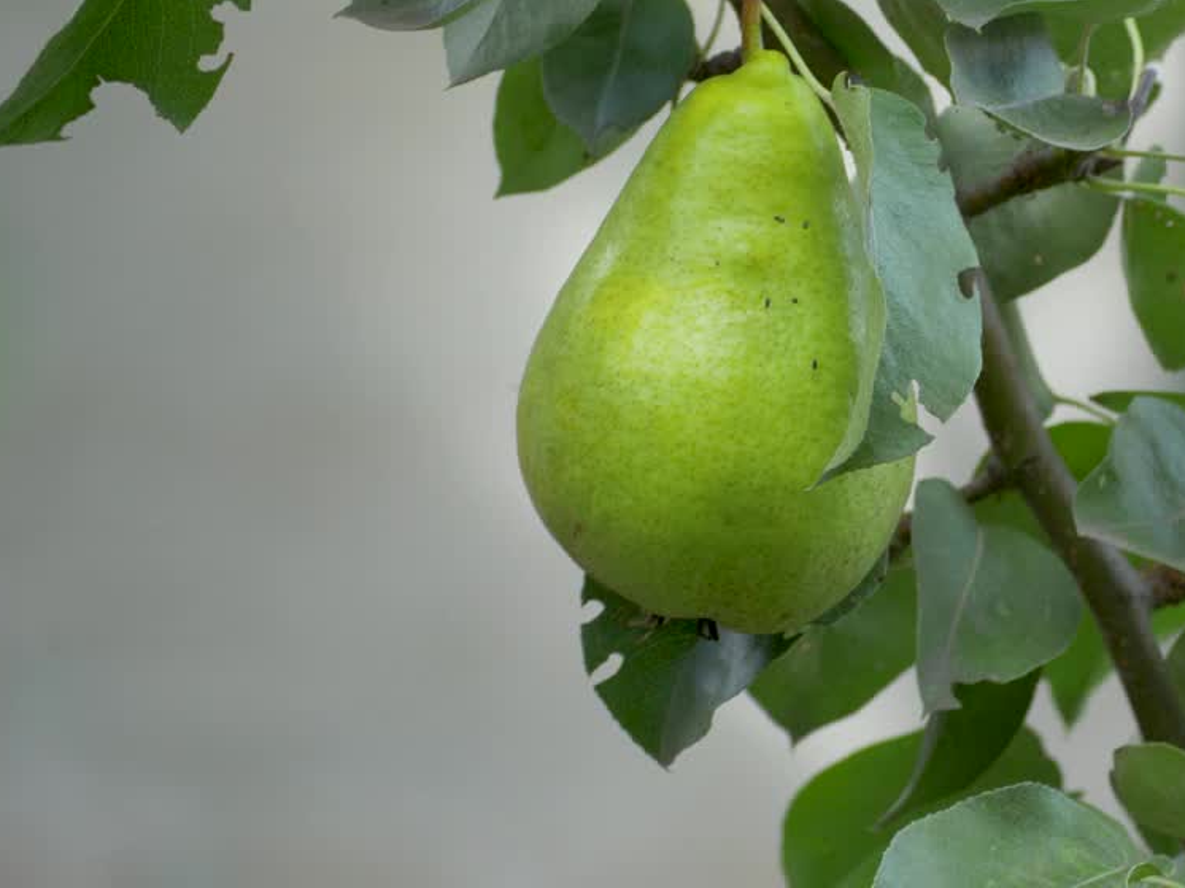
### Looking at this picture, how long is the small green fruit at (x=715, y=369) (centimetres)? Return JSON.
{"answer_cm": 8.9}

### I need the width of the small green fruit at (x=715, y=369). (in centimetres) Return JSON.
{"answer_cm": 5.4}

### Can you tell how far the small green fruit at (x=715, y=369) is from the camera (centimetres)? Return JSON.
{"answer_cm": 44.2}

